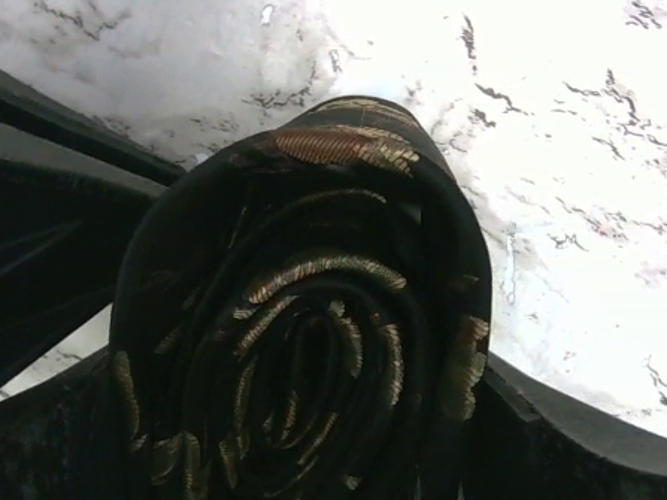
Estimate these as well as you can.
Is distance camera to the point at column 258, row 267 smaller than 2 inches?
no

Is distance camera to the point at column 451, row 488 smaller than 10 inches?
yes

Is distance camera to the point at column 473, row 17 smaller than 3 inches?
no

